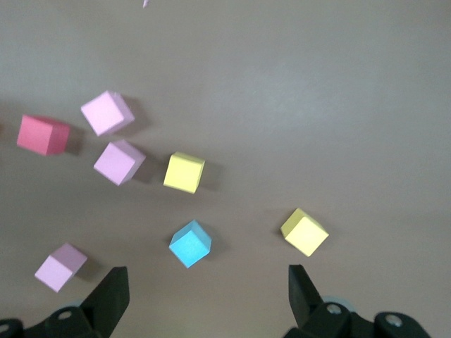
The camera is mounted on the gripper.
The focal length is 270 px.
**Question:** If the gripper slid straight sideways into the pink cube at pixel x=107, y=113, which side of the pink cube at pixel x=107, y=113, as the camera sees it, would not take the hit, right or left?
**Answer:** left

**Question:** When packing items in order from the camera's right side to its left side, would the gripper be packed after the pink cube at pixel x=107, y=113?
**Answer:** no

